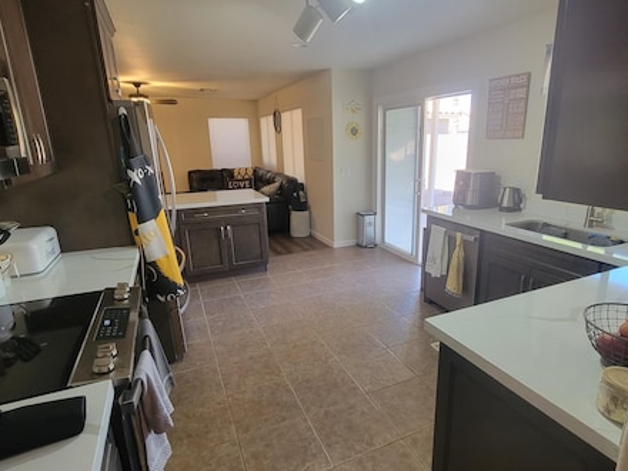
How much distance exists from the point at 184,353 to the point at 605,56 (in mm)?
2810

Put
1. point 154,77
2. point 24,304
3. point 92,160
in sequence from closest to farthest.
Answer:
point 24,304 → point 92,160 → point 154,77

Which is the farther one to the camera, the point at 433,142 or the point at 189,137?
the point at 189,137

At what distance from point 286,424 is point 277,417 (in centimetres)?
8

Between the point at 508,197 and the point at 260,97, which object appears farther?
the point at 260,97

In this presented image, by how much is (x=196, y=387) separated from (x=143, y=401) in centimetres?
132

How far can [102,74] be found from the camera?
7.14 ft

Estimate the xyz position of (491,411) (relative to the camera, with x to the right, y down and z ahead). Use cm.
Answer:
(51, 51, 103)

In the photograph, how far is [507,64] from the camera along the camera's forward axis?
298cm

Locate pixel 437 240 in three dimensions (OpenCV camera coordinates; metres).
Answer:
(1.03, 0.04, 3.05)

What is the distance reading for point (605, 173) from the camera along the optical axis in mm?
694

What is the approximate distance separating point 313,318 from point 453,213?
1469 millimetres

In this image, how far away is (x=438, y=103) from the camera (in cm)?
407

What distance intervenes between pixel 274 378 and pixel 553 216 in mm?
2348

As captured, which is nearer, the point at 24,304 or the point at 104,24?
the point at 24,304

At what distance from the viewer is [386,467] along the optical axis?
1.75m

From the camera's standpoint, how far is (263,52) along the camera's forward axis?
4.04 metres

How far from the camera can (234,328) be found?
10.4 feet

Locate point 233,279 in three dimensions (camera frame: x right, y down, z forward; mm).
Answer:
(-877, 489, 4311)

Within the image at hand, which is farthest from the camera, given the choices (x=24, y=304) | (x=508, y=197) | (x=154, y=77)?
(x=154, y=77)

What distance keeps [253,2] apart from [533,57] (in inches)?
82.0

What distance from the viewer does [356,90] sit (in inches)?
195

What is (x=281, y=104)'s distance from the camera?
6.96m
